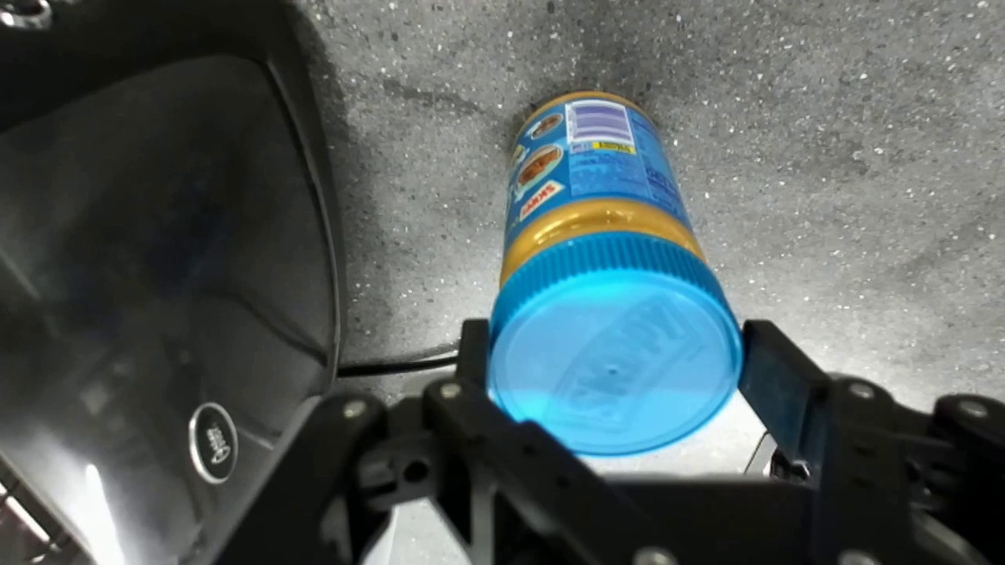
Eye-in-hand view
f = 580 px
Q1. How much is the width of the peanut butter jar?
A1. 6.8 centimetres

Q2. Seen from the camera, which is farther off, the peanut butter jar or the blue lid?
A2. the peanut butter jar

